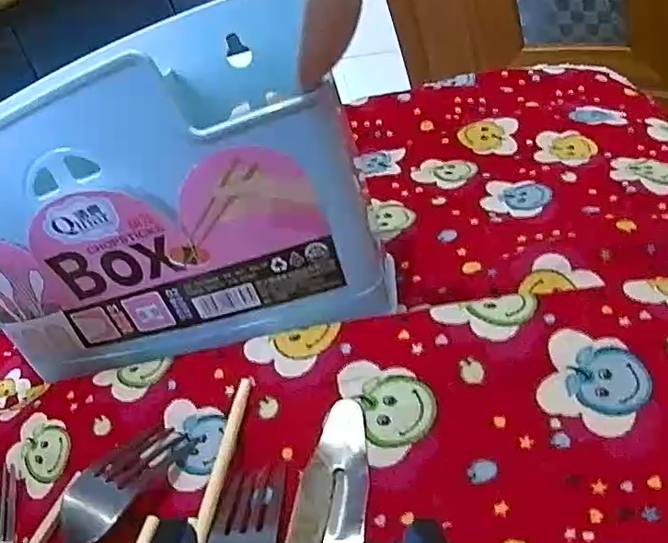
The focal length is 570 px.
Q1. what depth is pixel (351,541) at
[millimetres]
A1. 150 mm

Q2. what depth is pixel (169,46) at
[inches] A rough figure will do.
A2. 9 in

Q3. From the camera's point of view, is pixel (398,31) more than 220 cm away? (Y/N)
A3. N

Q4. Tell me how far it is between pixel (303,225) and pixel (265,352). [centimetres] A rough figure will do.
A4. 5 cm

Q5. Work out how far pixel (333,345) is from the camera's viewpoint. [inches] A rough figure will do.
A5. 8 in

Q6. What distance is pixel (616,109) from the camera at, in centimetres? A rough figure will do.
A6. 33 cm

